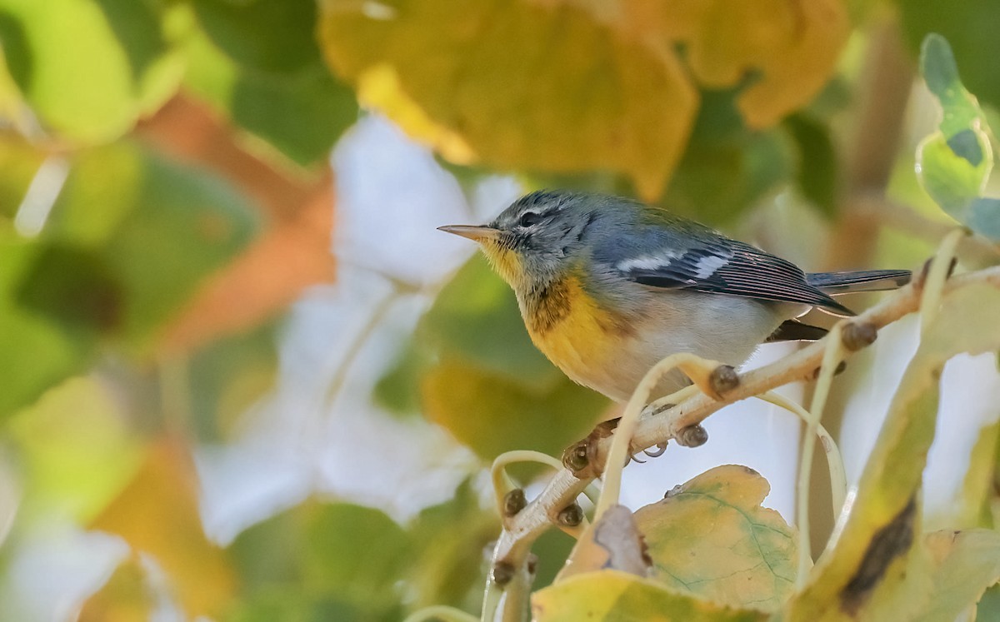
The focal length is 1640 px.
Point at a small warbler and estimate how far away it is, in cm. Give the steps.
Pixel: (647, 287)
Edge pixels: (439, 227), (903, 283)
Size in pixels = √((903 − 439)² + (283 − 227)²) = 467 px
Physical size ≈ 10.4 cm
Distance from the camera = focal length × physical size ÷ size in pixels = 1640 × 10.4 ÷ 467 = 36.5 cm
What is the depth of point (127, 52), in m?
0.33
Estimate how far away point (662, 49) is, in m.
0.32
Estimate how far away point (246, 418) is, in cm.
46.9
